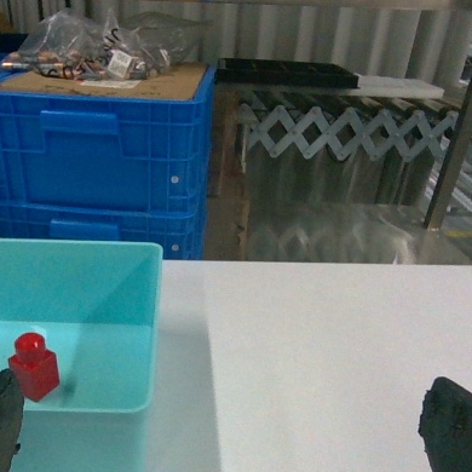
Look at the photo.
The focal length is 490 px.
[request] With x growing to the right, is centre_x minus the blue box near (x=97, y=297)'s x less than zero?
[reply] No.
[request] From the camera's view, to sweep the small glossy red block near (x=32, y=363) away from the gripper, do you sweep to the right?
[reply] No.
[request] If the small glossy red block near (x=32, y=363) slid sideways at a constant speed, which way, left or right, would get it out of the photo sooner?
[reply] Left.
